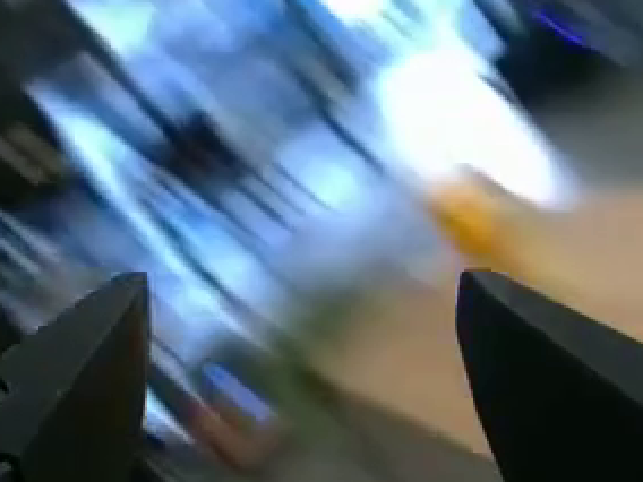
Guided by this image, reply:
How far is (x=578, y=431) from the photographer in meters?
0.08

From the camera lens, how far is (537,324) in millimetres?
91

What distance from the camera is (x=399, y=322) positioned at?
395 mm

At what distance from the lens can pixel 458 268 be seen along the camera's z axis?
1.309 feet

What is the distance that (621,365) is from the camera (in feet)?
0.26

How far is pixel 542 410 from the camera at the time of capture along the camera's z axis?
9.0cm

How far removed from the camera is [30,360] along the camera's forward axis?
0.246 feet

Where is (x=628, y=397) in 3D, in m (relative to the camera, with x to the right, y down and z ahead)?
(0.029, 0.015, 0.074)

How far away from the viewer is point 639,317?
0.981ft

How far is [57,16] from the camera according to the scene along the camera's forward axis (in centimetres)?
213.9
